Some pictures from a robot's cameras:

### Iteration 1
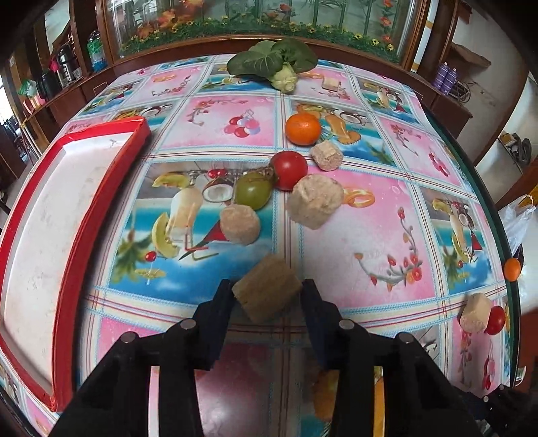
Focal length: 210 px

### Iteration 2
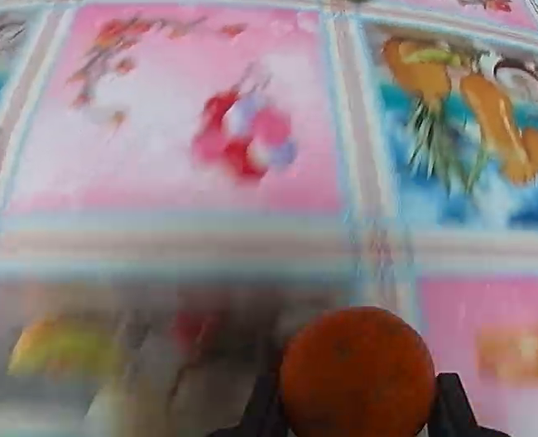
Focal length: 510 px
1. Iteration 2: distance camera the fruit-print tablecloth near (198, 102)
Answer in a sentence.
Its depth is about 19.8 centimeters.
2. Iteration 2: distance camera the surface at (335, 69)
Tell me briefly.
About 21.8 centimeters.
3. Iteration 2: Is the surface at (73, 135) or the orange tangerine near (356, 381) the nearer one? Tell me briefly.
Looks like the orange tangerine near (356, 381).
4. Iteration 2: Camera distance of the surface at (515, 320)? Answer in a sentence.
Its depth is about 15.9 centimeters.
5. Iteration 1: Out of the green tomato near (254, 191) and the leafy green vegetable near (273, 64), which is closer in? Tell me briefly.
The green tomato.
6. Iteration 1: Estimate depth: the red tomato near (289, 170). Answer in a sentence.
The depth is 14.1 centimeters.
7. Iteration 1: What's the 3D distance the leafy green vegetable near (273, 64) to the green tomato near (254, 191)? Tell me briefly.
Somewhere around 23.2 centimeters.
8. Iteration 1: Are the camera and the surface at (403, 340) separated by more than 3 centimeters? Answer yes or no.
Yes.
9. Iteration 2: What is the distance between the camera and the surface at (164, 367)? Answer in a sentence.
I'd estimate 14.1 centimeters.
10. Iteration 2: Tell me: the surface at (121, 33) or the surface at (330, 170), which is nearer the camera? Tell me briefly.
The surface at (330, 170), by the look of it.
